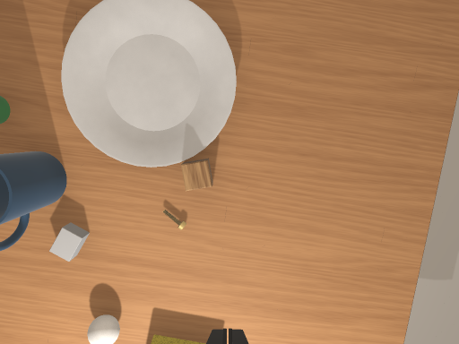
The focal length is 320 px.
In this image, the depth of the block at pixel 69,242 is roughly 16 inches.
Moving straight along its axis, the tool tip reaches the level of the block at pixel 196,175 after 10 inches.
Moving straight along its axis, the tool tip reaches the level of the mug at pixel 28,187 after 8 inches.
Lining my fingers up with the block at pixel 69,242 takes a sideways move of 8 inches left.
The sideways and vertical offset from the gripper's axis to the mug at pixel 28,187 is 8 inches left and 1 inch up.
